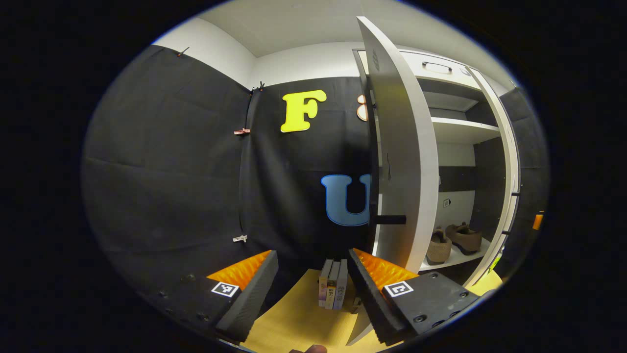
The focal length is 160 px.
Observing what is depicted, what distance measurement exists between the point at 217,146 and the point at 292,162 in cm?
44.9

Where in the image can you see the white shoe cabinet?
(463, 133)

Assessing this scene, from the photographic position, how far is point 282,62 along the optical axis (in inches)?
40.65

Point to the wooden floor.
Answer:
[299,321]

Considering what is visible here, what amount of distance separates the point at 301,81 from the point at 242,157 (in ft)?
2.432

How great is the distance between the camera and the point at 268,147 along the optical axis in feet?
3.036

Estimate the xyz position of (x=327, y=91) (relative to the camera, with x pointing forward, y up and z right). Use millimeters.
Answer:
(889, 655, 99)

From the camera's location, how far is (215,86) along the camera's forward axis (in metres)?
0.630

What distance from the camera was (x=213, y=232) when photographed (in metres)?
0.630

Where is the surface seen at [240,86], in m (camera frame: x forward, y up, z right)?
(0.827, 0.739, -0.511)

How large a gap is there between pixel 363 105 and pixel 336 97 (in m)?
0.182

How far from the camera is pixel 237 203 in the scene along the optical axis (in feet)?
2.690

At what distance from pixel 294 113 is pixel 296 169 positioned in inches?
16.28

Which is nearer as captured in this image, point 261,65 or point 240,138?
point 240,138

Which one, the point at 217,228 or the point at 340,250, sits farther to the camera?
the point at 340,250

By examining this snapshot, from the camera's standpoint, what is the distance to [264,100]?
96.6 cm

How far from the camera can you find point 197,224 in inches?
21.67

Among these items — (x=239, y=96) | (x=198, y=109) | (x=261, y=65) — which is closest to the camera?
(x=198, y=109)

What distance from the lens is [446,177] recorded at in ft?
1.588
